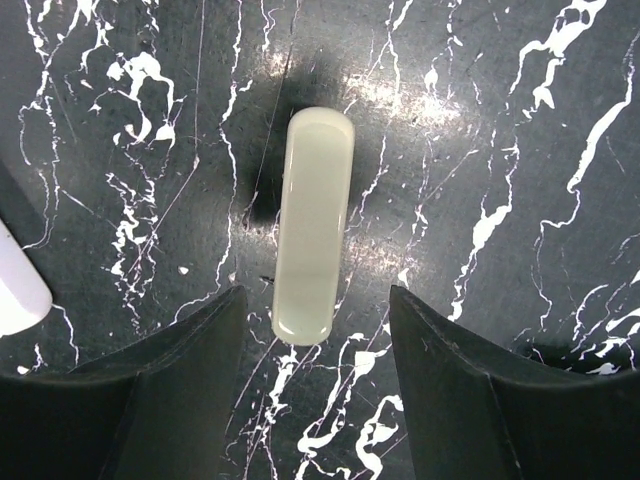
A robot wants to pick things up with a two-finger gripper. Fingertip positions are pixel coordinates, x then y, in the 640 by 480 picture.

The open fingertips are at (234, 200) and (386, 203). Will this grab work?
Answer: Yes

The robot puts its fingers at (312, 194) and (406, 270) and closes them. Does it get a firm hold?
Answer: No

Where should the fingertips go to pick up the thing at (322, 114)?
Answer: [[258, 211], [362, 222]]

